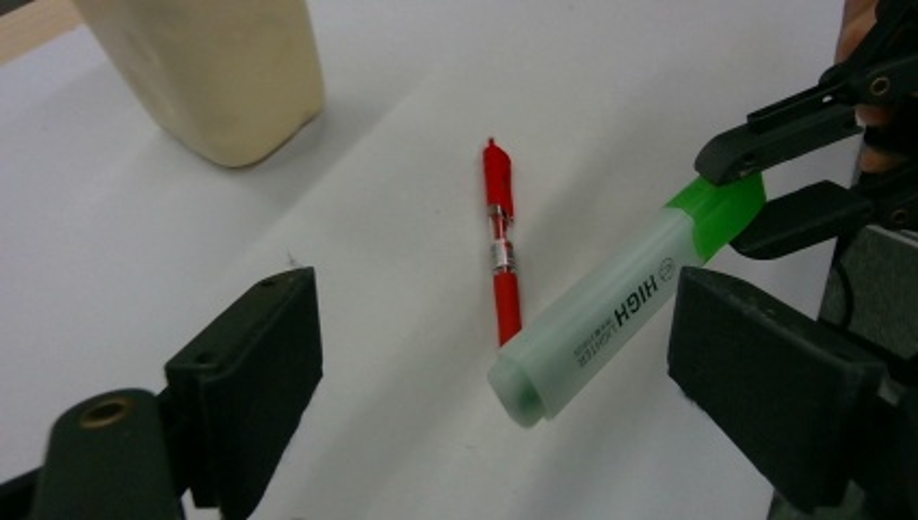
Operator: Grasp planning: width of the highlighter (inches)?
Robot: 0.9
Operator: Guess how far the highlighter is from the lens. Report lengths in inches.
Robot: 5.0
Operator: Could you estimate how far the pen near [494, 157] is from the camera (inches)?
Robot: 10.7
